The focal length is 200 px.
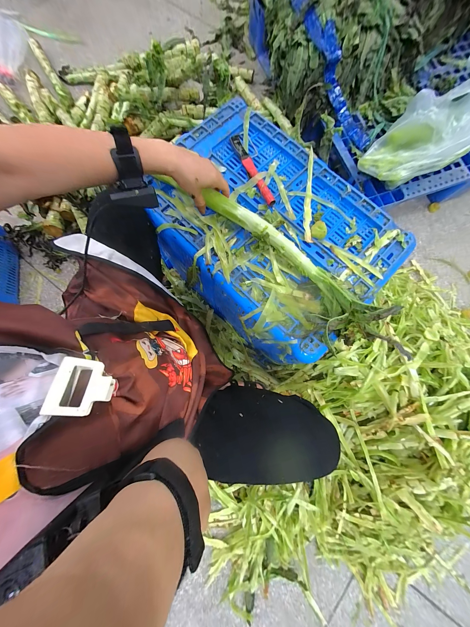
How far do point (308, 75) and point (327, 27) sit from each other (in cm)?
15.0

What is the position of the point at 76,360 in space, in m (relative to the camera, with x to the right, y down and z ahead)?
(-0.153, 0.045, 0.193)

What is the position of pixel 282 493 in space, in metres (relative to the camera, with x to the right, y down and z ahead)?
(0.137, 0.516, 0.574)

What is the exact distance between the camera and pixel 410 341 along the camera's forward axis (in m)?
0.57

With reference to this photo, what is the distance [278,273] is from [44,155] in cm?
39.0

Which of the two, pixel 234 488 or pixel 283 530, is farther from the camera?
pixel 234 488

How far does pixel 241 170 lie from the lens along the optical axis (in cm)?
48.6

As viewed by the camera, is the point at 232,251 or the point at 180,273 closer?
the point at 232,251

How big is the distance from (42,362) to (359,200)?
62.9cm

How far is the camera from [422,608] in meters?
0.62

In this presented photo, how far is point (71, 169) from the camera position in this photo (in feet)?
0.90

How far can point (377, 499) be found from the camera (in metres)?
0.51

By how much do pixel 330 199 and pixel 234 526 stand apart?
0.98 meters

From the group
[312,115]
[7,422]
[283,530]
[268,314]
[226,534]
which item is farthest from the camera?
[312,115]

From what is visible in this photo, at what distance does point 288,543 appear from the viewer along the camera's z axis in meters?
0.55

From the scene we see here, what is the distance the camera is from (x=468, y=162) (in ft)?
2.47

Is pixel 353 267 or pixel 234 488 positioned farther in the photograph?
pixel 234 488

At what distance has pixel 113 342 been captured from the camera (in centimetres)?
30.8

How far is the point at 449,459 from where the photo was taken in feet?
1.46

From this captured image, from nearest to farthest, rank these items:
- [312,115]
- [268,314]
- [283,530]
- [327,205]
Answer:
1. [268,314]
2. [327,205]
3. [283,530]
4. [312,115]

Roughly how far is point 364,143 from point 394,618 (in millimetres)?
1548

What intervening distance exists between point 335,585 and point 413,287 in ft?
3.35

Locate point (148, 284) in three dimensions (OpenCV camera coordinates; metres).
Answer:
(-0.198, -0.066, 0.459)
